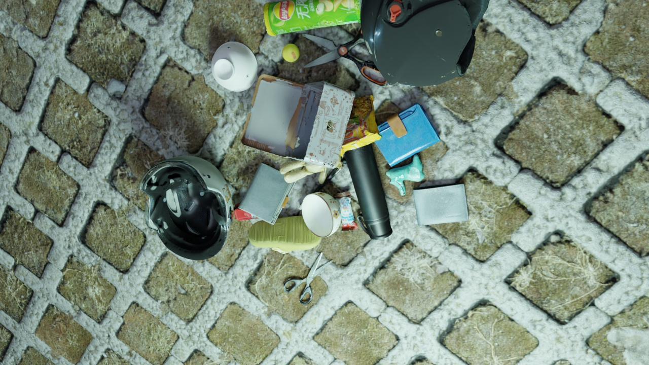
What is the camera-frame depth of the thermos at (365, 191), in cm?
111.4
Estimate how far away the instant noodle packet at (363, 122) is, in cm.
104.0
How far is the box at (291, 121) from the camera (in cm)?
105.6
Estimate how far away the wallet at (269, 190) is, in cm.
117.8
